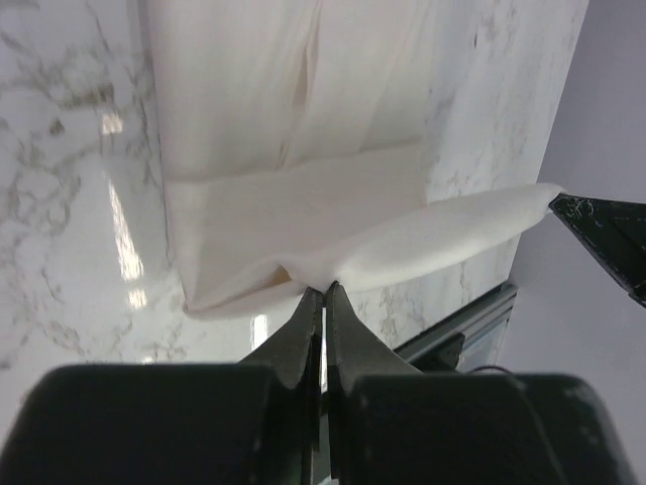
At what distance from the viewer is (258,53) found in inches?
9.56

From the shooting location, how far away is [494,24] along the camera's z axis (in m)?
0.403

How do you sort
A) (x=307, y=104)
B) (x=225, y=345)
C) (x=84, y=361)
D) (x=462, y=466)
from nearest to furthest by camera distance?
(x=462, y=466)
(x=84, y=361)
(x=307, y=104)
(x=225, y=345)

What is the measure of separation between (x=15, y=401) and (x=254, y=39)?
9.80 inches

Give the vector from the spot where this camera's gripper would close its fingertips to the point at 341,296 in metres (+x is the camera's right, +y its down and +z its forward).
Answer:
(0.006, -0.002, -0.021)

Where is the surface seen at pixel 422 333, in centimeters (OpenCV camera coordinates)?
(13.0, 12.4, 54.9)

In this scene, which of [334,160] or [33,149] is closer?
[33,149]

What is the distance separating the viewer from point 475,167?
1.588 ft

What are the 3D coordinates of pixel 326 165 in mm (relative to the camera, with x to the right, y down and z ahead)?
(-2, -63, 313)

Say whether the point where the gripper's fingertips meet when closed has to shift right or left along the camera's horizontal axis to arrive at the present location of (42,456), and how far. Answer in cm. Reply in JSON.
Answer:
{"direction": "left", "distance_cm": 2.0}

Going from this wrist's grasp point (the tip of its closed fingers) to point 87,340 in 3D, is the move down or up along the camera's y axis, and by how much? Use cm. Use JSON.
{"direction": "down", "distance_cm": 3.8}

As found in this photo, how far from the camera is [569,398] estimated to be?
0.105 feet

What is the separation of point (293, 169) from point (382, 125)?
99 millimetres

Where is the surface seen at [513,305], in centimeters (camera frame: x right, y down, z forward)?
(36.7, 12.2, 78.4)

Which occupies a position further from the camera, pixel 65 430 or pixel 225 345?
pixel 225 345

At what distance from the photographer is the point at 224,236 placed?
0.266 metres

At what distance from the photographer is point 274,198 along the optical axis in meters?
0.283

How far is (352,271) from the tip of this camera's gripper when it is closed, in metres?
0.021

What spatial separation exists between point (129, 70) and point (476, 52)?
34.1cm

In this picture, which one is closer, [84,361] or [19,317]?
[19,317]

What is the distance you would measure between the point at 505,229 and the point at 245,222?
17.0 cm

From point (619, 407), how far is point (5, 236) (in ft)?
2.873

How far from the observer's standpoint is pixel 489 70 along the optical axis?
428 millimetres

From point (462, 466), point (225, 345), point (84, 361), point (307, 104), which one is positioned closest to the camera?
point (462, 466)

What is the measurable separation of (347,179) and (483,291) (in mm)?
426

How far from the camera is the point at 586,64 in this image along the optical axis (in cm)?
59.4

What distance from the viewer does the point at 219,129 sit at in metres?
0.243
